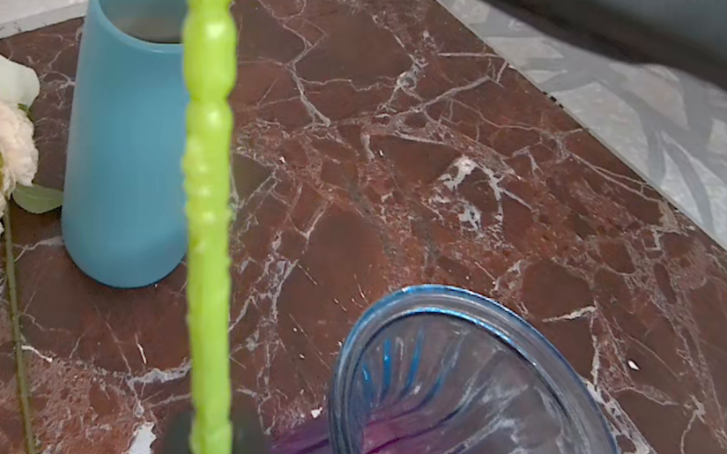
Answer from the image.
**Question:** From this vantage point, how far off is point <542, 234>, in centimetres?
**Answer:** In this image, the depth of point <542, 234> is roughly 61.2 cm.

**Question:** closer one? point <27, 92> / point <11, 112>
**Answer:** In the depth comparison of point <27, 92> and point <11, 112>, the closer one is point <11, 112>.

**Question:** For this image, determine the depth of point <64, 115>. Answer in centimetres.
**Answer:** The camera sees point <64, 115> at a depth of 47.9 cm.

**Question:** what depth is point <112, 236> at
Answer in centimetres.
**Answer:** Point <112, 236> appears at a camera distance of 37.5 cm.

**Question:** Please tell me the depth of point <12, 112> as seen from the camera. Answer in centimetres.
**Answer:** Looking through the camera, point <12, 112> is about 37.1 cm away.

**Question:** What's the camera's distance to point <30, 393>, in centimetres?
**Answer:** Point <30, 393> sits 36.9 cm from the camera.

